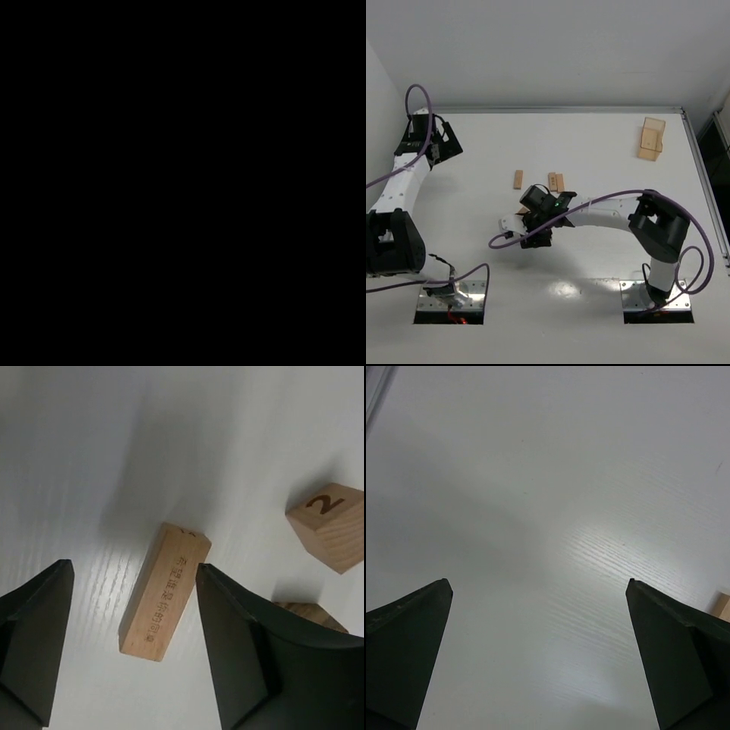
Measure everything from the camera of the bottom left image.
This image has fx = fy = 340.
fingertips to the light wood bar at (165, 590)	3.7cm
